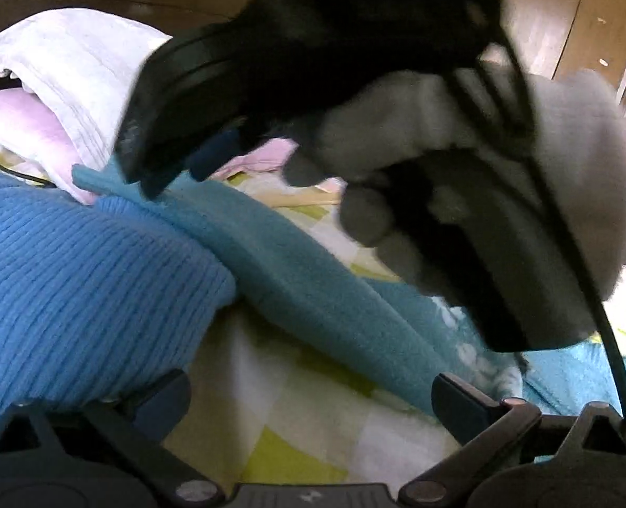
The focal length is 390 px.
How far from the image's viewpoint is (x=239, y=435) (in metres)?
0.179

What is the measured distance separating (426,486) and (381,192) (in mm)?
95

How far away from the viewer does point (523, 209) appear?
100 millimetres

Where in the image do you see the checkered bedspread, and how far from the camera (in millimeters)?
(286, 450), 184 millimeters

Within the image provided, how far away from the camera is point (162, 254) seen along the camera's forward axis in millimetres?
161

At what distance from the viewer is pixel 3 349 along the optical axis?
92 millimetres

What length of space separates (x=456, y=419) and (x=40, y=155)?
38.4cm

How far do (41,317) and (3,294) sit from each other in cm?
1.8

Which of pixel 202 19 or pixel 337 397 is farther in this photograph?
pixel 202 19

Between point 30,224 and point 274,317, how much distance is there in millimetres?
144

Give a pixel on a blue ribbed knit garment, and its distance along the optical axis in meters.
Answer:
(19,288), 0.108 meters

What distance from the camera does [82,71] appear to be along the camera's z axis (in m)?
0.299

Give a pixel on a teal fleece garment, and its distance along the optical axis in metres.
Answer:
[307,282], 0.231 metres

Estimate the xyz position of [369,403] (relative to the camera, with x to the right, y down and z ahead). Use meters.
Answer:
(0.035, 0.093, 0.231)

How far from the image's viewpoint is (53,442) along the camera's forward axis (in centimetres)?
6.2

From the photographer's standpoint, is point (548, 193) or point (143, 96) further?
point (143, 96)

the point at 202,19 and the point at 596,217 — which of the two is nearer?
the point at 596,217

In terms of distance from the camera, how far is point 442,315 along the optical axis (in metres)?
0.324

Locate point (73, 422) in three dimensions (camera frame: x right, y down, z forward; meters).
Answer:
(-0.059, 0.040, 0.077)

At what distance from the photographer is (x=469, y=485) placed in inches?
2.25
